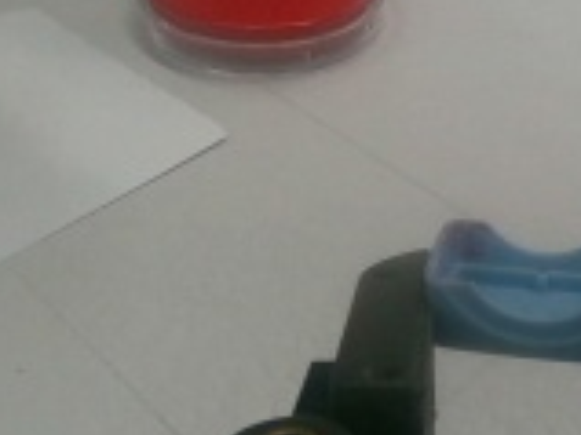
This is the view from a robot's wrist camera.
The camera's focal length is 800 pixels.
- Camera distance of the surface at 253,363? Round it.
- approx. 18cm
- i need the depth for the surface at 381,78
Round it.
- approx. 26cm
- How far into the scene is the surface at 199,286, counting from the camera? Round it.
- approx. 19cm
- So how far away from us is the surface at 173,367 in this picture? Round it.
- approx. 18cm
